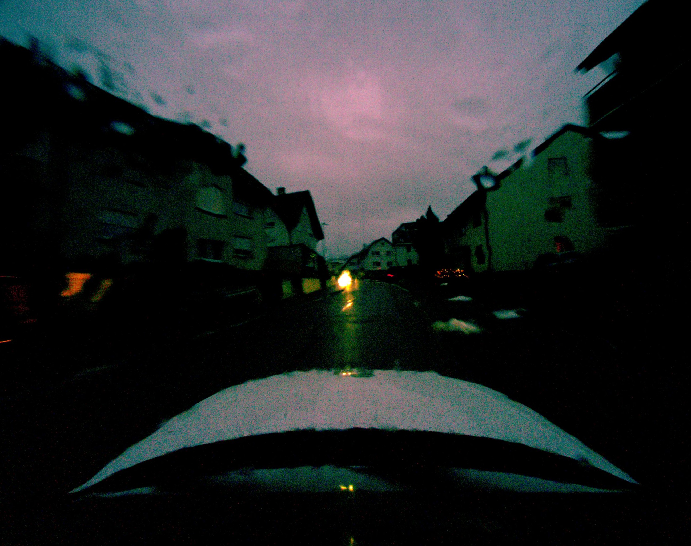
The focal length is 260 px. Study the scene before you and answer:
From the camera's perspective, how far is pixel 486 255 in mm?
18951

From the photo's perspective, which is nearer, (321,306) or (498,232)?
(321,306)

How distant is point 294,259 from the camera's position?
23.6 metres

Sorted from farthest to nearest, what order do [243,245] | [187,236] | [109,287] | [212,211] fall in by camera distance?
[243,245]
[212,211]
[187,236]
[109,287]

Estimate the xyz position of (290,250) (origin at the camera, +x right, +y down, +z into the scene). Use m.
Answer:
(-5.53, -1.92, 23.77)

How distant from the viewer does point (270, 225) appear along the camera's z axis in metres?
30.1

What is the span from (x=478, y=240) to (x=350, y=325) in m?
16.4

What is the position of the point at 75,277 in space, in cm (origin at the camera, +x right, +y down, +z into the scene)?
(-1052, 21, 988)

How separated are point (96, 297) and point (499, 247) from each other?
22.1m

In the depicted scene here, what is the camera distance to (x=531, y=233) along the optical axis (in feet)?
58.6

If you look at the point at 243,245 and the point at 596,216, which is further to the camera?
the point at 243,245

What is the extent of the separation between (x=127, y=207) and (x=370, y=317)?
11.8m

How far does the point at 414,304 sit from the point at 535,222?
12359 millimetres

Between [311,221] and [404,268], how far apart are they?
1654 cm

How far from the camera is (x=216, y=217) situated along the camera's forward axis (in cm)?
1401

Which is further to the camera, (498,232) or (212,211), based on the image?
(498,232)

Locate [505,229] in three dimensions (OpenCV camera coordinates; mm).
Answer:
(10809, -2883, 18029)

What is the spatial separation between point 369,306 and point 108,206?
12.0 m

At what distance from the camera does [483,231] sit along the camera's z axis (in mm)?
19175

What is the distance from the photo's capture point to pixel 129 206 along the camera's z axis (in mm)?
11602

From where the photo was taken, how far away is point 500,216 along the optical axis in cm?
1807

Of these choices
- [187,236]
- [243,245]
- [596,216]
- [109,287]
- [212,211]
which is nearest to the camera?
[596,216]

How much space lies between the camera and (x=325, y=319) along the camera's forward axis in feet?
29.9
